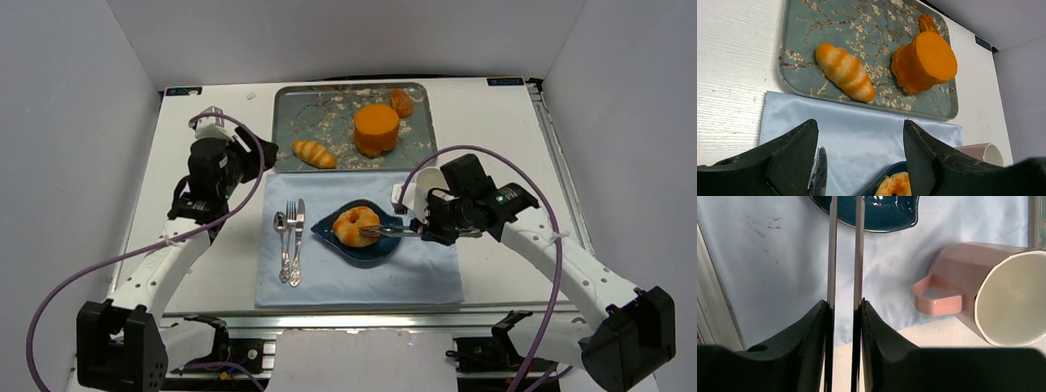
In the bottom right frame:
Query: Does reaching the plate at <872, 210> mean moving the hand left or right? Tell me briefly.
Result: Right, judging by the image.
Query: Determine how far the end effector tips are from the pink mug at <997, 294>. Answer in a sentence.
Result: The fingertips are 17.4 cm from the pink mug at <997, 294>.
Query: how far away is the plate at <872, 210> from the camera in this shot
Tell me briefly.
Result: 23.0 cm or so.
